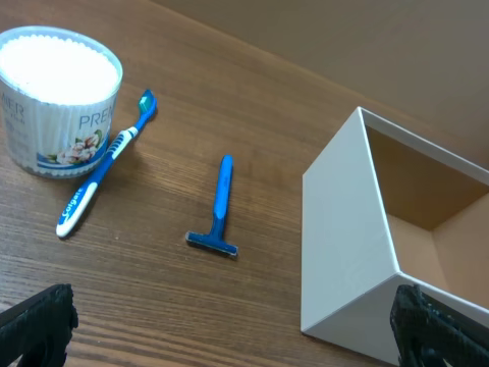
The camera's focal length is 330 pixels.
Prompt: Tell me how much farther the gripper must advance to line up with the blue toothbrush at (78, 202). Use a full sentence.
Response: Ignoring sideways offset, the blue toothbrush at (78, 202) is ahead of the fingertips along the approach axis by 14.0 centimeters.

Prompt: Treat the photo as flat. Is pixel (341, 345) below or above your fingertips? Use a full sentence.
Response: In the photo, pixel (341, 345) is below the fingertips.

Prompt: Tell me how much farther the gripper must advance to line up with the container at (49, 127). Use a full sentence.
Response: Ignoring sideways offset, the container at (49, 127) is ahead of the fingertips along the approach axis by 14.0 centimeters.

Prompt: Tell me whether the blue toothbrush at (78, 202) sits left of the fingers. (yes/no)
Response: yes

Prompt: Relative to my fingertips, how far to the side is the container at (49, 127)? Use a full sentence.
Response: Measured left/right from the fingertips, the container at (49, 127) sits 12.2 centimeters to the left.

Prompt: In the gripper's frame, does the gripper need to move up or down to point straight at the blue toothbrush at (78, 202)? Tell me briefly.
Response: Shift down.

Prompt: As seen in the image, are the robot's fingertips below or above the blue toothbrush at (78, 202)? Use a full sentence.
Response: The robot's fingertips appear below the blue toothbrush at (78, 202) in the image.

